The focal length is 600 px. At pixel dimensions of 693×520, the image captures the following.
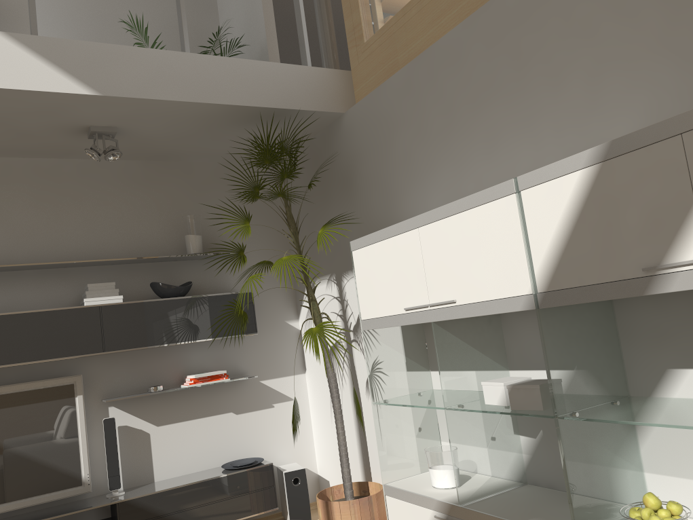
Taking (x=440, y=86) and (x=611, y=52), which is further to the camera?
(x=440, y=86)

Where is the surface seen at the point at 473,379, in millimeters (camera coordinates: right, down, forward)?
(566, 531, 2683)

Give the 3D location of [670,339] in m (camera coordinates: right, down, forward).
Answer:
(1.14, 0.28, 2.11)

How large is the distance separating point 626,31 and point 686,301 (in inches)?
38.9

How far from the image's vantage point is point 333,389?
3.75 meters

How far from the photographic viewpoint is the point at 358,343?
13.0 ft

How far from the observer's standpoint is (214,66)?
11.7 ft

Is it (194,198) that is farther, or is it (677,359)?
(194,198)

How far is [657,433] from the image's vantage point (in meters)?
2.17

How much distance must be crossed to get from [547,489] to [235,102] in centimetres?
265

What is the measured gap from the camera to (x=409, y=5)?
3443 mm

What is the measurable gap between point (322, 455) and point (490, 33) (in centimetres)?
318

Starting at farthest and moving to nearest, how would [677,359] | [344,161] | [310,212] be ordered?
1. [310,212]
2. [344,161]
3. [677,359]

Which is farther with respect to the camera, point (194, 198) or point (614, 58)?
point (194, 198)

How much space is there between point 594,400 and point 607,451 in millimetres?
184

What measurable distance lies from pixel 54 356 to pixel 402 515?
2234mm

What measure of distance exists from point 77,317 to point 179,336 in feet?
2.09

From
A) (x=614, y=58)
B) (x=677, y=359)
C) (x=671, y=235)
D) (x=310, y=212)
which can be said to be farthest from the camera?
(x=310, y=212)

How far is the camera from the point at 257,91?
12.0 feet

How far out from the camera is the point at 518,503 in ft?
8.15

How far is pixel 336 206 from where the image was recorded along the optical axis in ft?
13.5

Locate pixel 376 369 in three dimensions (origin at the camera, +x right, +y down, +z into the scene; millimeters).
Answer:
(156, 573, 3145)

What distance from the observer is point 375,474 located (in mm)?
3890
